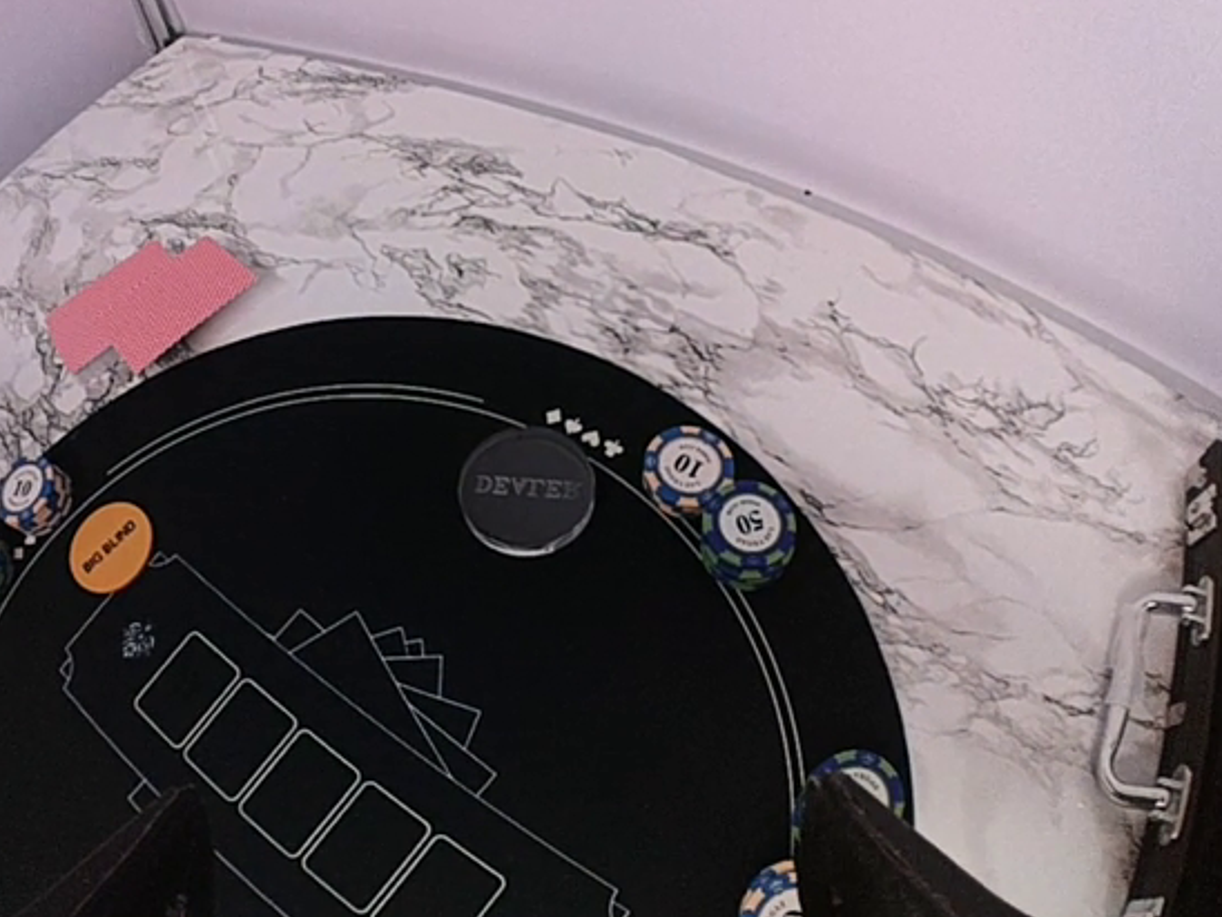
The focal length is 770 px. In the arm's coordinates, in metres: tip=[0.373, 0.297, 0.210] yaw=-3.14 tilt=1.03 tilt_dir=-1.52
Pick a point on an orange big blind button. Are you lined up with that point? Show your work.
Orange big blind button: pixel (110, 549)
Spot straight below the gripper: (548, 869)
Gap right in the image: about -0.210 m
Gap up in the image: about 0.138 m
Image right, in the arm's axes = (cos(yaw), sin(yaw)) = (cos(-3.14), sin(-3.14)) = (-1.000, -0.002)
Image up, in the arm's axes = (-sin(yaw), cos(yaw)) = (0.002, -1.000)
Move = gap right * image right + gap up * image up = -0.210 * (-1.000, -0.002) + 0.138 * (0.002, -1.000) = (0.210, -0.138) m
Target = tip + move = (0.373, 0.297) + (0.210, -0.138) = (0.583, 0.159) m
Length of the move = sqrt(0.210^2 + (-0.138)^2) = 0.251 m
Lined up (within 0.02 m)? 0.251 >= 0.02, so no
